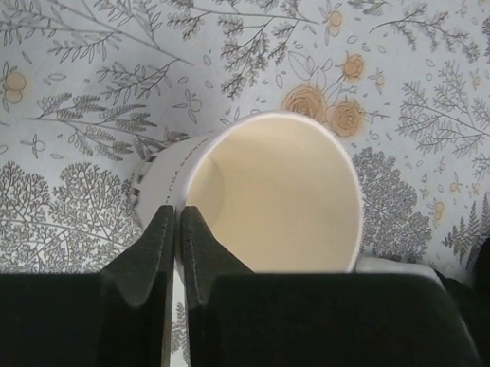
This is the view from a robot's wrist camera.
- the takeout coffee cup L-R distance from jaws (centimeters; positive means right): +4.0
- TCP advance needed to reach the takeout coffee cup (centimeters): 4.3
